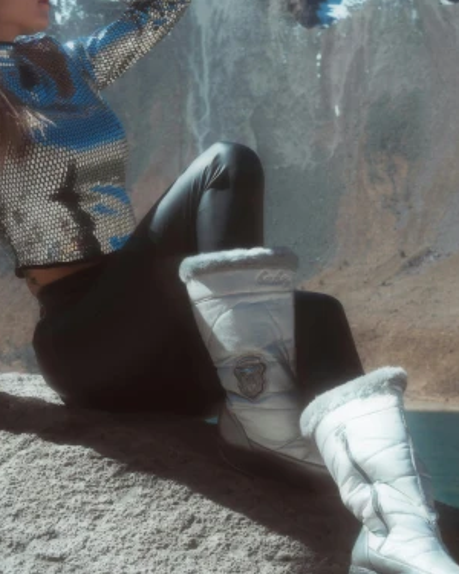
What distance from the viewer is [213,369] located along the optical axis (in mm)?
4300

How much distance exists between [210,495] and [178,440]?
37 cm

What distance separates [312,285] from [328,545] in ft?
223

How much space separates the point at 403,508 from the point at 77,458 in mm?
1582

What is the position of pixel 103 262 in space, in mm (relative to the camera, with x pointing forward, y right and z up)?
(4498, -502, 97)

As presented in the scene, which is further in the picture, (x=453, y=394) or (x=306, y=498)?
(x=453, y=394)

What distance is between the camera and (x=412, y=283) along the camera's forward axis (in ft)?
232

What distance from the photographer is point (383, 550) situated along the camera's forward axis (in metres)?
3.18

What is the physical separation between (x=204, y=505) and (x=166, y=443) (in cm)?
41

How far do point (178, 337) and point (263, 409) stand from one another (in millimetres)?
563

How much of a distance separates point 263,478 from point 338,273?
70.9 meters

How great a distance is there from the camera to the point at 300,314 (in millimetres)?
3730

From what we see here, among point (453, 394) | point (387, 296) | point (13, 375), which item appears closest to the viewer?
point (13, 375)

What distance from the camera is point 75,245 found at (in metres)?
4.48

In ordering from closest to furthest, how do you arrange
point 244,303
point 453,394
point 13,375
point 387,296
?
point 244,303 < point 13,375 < point 453,394 < point 387,296

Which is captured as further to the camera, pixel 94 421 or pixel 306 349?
pixel 94 421

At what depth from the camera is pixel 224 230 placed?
3818 millimetres

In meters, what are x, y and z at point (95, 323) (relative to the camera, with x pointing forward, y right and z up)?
(4.15, -0.49, -0.13)

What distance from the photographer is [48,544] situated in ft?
13.4

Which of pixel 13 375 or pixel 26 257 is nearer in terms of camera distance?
pixel 26 257

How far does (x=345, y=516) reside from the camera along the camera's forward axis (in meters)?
4.21

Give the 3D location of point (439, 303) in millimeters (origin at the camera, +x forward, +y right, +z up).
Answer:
(66771, 12139, -943)

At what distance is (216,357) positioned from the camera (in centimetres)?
374
